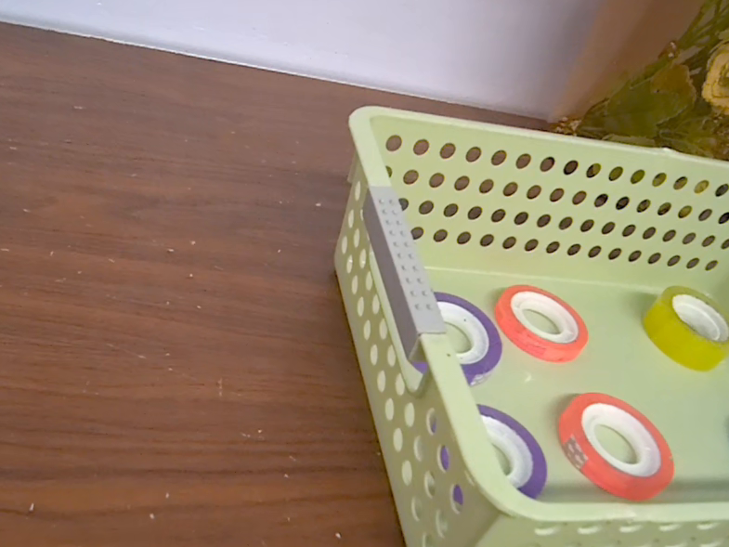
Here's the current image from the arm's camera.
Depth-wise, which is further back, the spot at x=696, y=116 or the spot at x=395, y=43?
Of the spot at x=696, y=116 and the spot at x=395, y=43, the one sitting further away is the spot at x=395, y=43.
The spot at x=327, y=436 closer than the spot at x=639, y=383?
yes
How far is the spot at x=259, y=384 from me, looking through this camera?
The distance between the lens and the spot at x=259, y=384 is 28.4 cm.
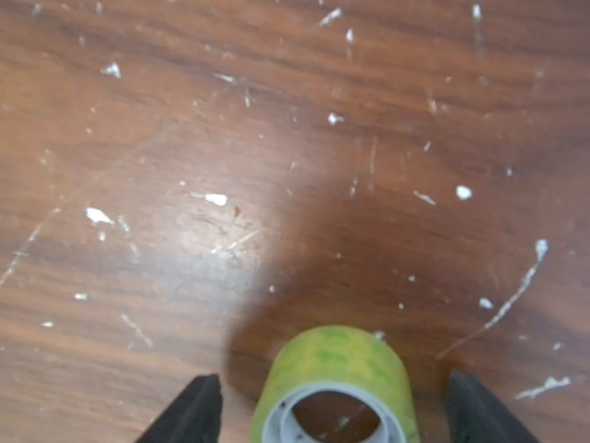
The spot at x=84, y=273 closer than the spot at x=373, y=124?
no
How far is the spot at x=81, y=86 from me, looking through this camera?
The distance between the lens and the spot at x=81, y=86 is 9.9 cm.
